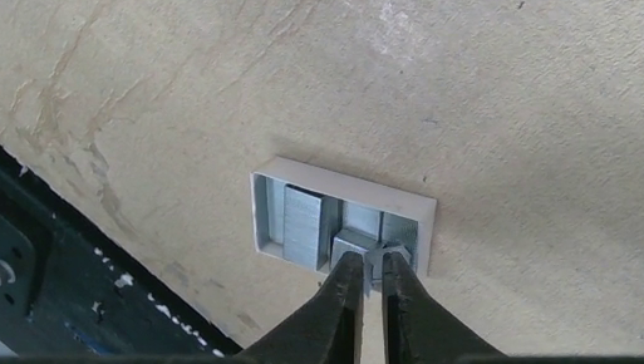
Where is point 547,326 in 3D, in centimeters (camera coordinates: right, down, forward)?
(6.7, 4.3, 15.4)

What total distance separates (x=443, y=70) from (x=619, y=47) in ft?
0.134

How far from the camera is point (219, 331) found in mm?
237

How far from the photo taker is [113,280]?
250mm

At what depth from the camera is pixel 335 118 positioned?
0.521 ft

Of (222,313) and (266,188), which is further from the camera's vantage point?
(222,313)

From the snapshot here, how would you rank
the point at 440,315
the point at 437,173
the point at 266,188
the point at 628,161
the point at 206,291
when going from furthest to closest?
the point at 206,291 → the point at 266,188 → the point at 437,173 → the point at 628,161 → the point at 440,315

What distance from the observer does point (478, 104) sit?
0.136m

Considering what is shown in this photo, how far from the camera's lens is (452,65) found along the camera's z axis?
13.5cm

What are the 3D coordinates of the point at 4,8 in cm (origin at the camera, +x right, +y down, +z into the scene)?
(-11.2, -6.2, 20.8)

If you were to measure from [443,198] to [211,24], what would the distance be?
0.278ft

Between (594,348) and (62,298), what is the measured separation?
0.241m

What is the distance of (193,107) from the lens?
7.25 inches

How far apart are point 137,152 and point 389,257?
0.375 ft

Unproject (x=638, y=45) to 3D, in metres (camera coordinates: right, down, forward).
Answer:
(0.068, -0.030, 0.112)

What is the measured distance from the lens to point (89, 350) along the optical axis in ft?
0.931

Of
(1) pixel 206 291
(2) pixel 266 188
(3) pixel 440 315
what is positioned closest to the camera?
(3) pixel 440 315

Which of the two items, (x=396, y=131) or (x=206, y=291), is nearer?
(x=396, y=131)

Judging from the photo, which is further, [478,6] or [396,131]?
[396,131]

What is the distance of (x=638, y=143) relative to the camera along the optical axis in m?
0.120

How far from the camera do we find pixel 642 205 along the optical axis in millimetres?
126

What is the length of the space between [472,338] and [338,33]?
0.091 meters
